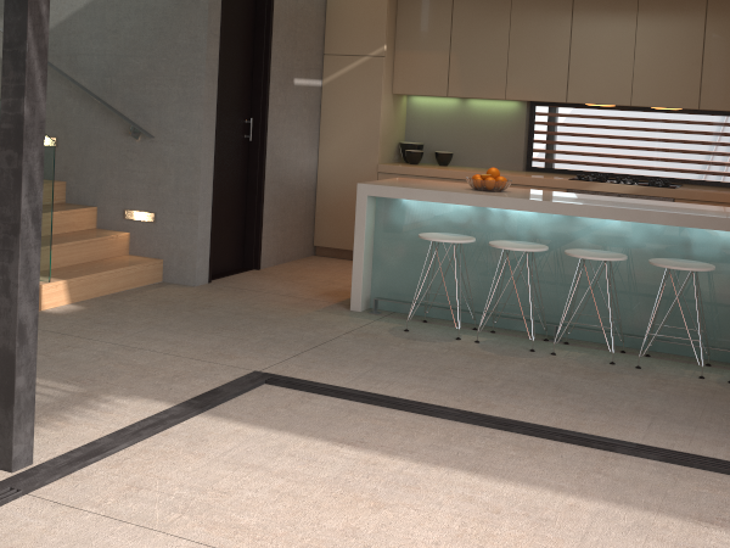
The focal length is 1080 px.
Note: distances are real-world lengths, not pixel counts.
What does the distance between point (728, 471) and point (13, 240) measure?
316 cm

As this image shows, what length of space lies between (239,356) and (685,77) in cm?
464

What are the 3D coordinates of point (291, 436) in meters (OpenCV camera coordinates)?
(-0.33, 0.72, 4.92)

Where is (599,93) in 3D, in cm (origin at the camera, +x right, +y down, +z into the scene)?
(194, -151, 902)

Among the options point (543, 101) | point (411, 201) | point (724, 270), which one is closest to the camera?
point (724, 270)

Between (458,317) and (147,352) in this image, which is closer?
(147,352)

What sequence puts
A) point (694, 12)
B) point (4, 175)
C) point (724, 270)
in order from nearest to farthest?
point (4, 175) → point (724, 270) → point (694, 12)

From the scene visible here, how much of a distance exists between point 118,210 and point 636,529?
527cm

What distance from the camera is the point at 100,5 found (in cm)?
816

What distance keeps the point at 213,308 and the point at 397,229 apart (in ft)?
4.59

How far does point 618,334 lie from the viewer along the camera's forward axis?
694cm

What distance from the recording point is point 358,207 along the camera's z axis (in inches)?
296

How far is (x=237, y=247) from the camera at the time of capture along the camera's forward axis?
8.96 meters

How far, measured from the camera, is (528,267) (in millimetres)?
7287

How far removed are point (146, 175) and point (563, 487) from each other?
4.69 m

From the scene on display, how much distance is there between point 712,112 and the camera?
9.19 m

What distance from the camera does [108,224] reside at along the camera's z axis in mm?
8391

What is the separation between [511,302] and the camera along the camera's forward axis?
7.37 meters

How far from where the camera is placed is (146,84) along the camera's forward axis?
26.5 ft

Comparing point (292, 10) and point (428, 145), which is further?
point (428, 145)

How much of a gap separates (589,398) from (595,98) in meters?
3.90

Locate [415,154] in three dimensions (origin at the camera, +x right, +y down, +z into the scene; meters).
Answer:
(0.46, -1.09, 9.75)

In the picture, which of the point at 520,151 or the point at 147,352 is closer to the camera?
the point at 147,352
